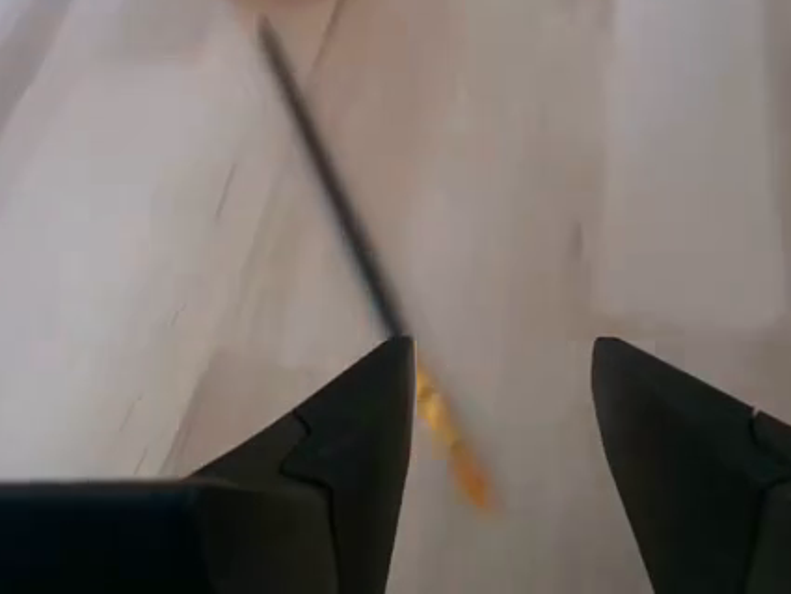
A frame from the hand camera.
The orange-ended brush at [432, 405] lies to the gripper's left.
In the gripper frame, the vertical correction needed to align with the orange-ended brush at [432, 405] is 2.1 cm down.
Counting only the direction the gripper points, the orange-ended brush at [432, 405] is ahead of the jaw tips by 2.1 cm.
